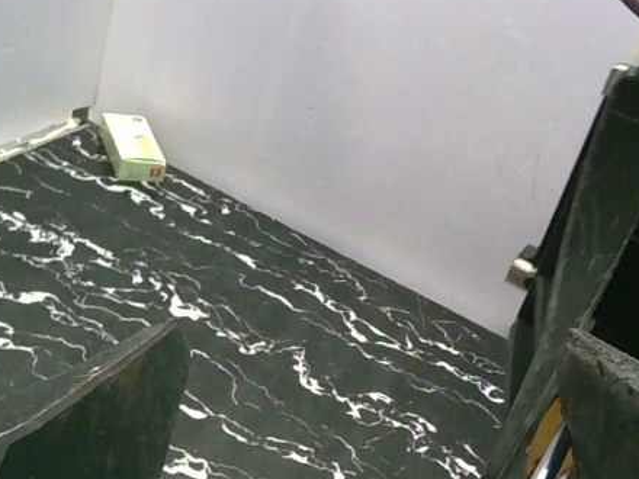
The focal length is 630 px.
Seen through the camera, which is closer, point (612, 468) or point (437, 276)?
point (612, 468)

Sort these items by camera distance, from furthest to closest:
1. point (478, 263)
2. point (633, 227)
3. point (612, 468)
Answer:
point (478, 263) → point (633, 227) → point (612, 468)

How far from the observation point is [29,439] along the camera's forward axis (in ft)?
0.285

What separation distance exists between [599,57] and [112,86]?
639 millimetres

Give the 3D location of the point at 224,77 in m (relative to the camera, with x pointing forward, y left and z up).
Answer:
(0.838, 0.121, 0.210)

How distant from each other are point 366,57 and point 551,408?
65.3 cm

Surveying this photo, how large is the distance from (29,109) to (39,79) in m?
0.040

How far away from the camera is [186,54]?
84.5cm

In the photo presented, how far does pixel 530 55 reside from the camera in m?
0.688

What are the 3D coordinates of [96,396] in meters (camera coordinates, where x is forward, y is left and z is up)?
(0.106, 0.037, -0.026)

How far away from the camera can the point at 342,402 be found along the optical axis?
2.037 ft

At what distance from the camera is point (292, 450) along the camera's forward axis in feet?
1.812

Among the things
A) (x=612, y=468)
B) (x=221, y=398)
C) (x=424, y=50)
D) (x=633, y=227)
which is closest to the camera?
(x=612, y=468)

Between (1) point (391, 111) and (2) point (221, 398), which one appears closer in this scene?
(2) point (221, 398)

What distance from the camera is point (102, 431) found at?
0.109 m

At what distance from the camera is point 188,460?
51.3 centimetres

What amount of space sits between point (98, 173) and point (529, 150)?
52.6 cm

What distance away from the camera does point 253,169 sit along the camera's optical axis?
0.874 meters

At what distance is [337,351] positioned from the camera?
679 mm

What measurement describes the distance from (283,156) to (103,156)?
231 millimetres

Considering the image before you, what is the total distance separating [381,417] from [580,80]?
0.424 m

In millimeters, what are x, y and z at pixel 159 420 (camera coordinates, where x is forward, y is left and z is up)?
(136, 34, -39)
